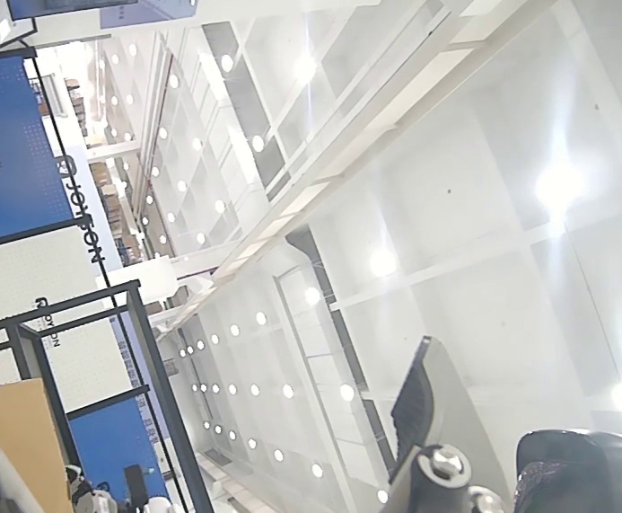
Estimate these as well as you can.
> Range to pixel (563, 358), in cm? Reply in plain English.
The range from the camera to pixel (563, 358) is 476.4 centimeters.
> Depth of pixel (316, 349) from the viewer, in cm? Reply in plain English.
From the viewpoint of this photo, pixel (316, 349) is 642.8 centimeters away.
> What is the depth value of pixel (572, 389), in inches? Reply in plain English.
Along the camera's viewing axis, pixel (572, 389) is 186.0 inches out.
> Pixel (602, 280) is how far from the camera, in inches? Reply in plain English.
The distance from the camera to pixel (602, 280) is 188.3 inches.
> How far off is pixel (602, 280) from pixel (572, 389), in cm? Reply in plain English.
The straight-line distance between pixel (572, 389) and pixel (602, 280) is 110.7 centimeters.
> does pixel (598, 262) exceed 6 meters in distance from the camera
No.
